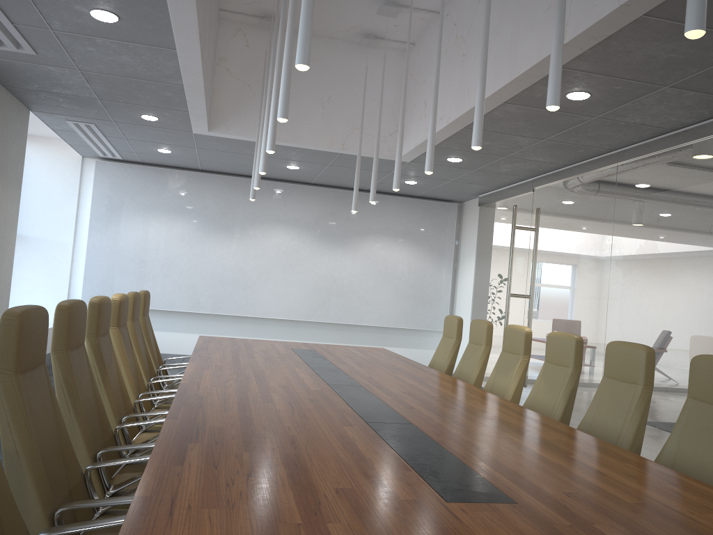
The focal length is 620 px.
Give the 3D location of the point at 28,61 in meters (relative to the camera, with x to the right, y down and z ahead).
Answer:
(-3.14, -1.97, 5.91)

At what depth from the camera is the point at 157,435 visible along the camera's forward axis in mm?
3976

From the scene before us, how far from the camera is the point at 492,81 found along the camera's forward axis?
18.6ft

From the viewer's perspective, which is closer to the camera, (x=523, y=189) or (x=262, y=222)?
(x=523, y=189)

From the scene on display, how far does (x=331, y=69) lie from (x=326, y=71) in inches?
3.3

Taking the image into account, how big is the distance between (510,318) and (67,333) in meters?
7.49

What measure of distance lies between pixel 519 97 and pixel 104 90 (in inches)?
170

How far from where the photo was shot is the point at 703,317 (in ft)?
18.9

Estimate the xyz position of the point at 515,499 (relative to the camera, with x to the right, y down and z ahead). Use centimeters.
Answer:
(57, 83, 220)

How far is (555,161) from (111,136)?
619cm

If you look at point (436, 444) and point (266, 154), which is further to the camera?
point (266, 154)

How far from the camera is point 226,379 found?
4314mm

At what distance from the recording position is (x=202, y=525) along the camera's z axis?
1725mm

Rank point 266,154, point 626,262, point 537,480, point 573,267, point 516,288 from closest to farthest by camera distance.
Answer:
point 537,480, point 266,154, point 626,262, point 573,267, point 516,288

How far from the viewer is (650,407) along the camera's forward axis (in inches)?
250

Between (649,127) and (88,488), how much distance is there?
5.97 metres

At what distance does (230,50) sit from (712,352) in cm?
660

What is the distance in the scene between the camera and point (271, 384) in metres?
4.27

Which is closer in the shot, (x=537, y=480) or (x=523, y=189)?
(x=537, y=480)

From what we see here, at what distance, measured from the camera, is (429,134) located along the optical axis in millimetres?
5194

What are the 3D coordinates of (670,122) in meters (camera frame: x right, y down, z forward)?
(3.09, -1.42, 6.08)

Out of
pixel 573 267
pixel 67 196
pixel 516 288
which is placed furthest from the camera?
pixel 67 196

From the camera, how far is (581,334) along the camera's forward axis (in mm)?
7675
